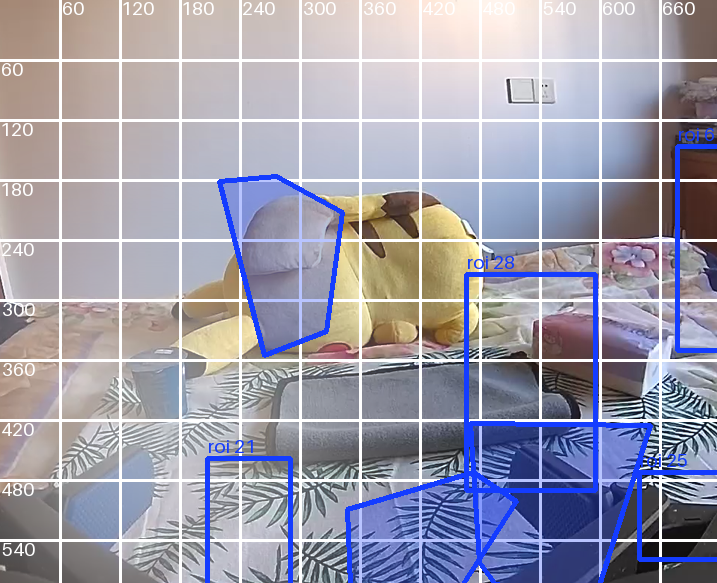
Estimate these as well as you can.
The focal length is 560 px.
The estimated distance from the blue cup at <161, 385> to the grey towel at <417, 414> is 26.3 centimetres.
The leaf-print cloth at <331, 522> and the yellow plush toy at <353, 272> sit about 43.7 centimetres from each other.
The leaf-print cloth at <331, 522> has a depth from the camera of 39.0 centimetres.
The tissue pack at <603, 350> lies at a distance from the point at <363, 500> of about 32.1 centimetres.
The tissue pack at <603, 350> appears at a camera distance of 56.6 centimetres.
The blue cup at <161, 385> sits 54.7 centimetres from the camera.
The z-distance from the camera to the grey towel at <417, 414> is 53.0 centimetres.
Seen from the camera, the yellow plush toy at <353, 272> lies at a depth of 77.9 centimetres.
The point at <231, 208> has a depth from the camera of 175.2 centimetres.
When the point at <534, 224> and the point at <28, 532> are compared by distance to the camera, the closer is the point at <28, 532>.
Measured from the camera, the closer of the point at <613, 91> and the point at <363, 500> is the point at <363, 500>.
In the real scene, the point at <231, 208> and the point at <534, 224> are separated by 101.6 centimetres, point to point.
